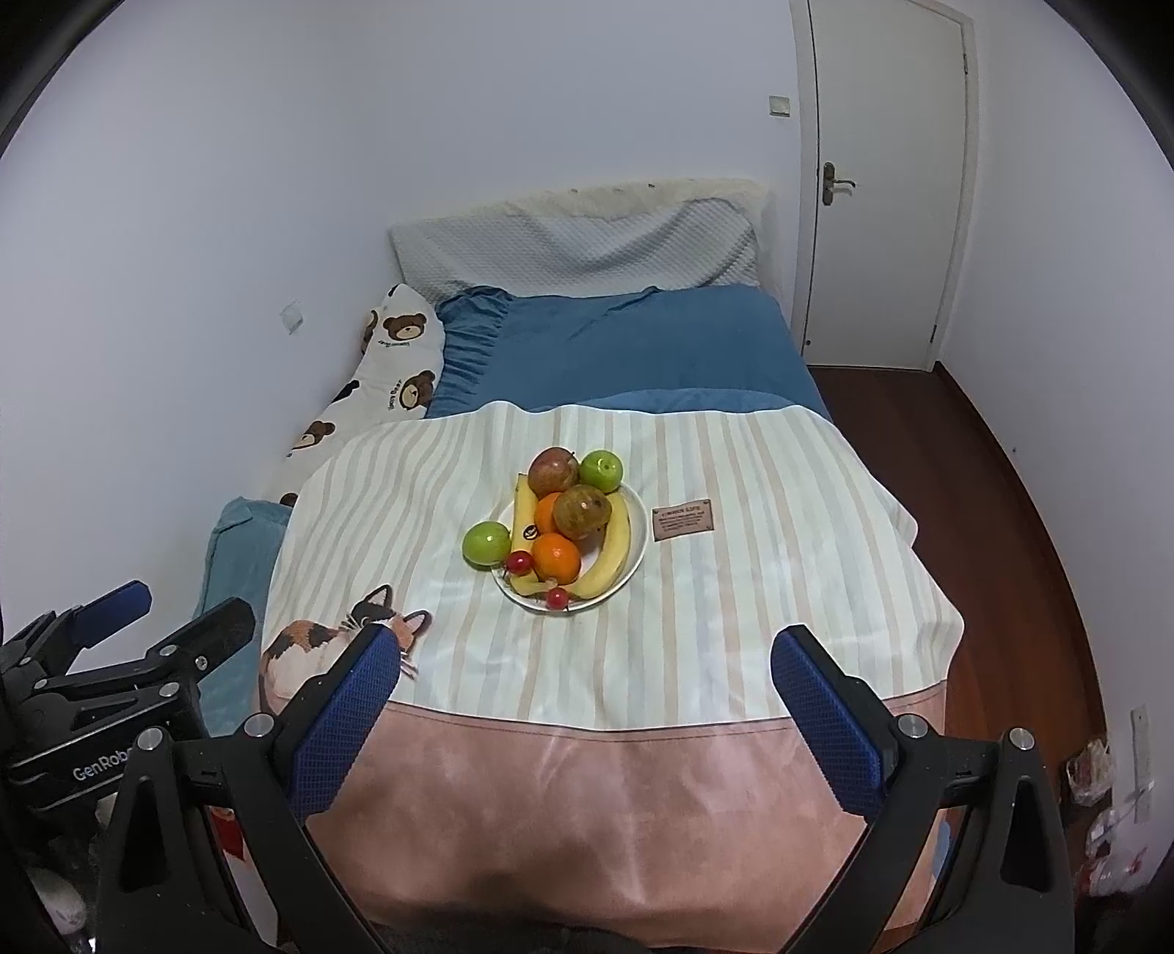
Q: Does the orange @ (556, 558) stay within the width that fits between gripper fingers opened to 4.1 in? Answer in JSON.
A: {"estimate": true}
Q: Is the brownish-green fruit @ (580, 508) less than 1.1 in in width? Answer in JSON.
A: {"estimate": false}
